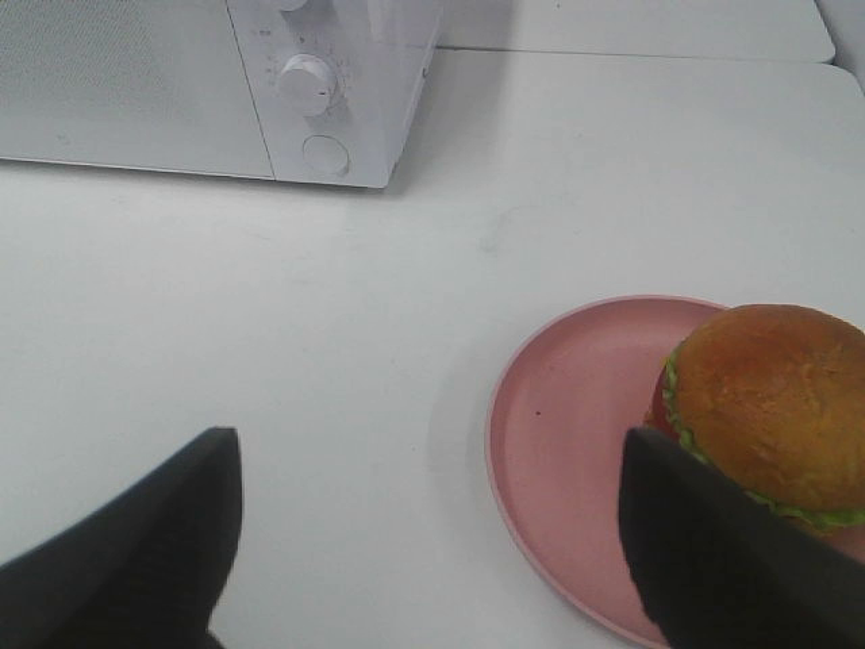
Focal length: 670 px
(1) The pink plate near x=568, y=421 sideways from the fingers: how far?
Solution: right by 8.5 cm
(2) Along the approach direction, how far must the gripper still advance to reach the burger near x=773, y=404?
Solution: 16.0 cm
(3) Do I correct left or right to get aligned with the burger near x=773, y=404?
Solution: right
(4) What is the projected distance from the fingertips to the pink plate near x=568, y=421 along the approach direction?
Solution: 24.6 cm
